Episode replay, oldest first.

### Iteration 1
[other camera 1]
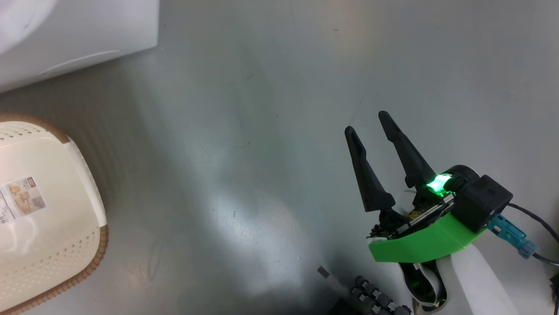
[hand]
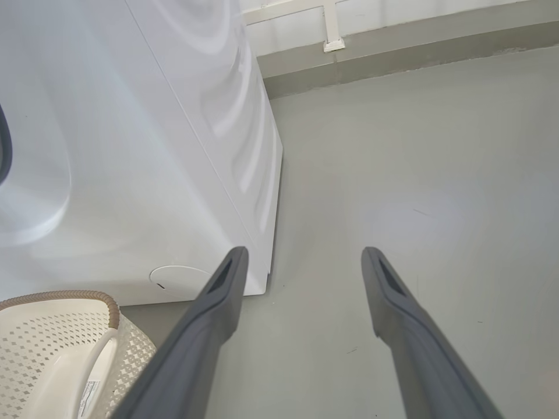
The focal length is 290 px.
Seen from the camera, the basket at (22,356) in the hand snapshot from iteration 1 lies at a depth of 46.3cm.

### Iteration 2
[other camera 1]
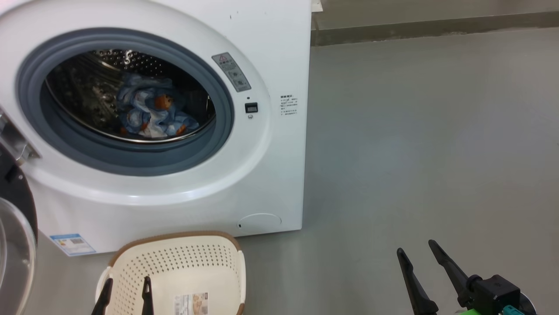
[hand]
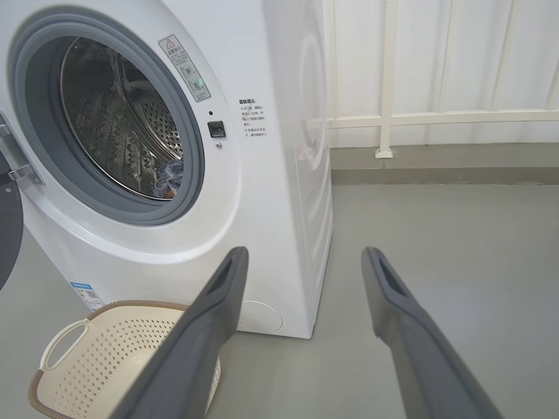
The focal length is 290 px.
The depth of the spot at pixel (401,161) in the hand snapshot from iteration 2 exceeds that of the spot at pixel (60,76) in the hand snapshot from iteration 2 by 65.2cm.
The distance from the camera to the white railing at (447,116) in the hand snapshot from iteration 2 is 102.3cm.
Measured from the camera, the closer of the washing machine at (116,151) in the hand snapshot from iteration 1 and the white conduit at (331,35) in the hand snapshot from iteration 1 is the washing machine.
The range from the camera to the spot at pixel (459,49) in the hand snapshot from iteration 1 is 81.9cm.
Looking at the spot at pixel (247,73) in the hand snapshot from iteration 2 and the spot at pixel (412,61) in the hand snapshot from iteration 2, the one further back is the spot at pixel (412,61) in the hand snapshot from iteration 2.
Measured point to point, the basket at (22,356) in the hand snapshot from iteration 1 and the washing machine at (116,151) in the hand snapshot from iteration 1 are 44.8cm apart.
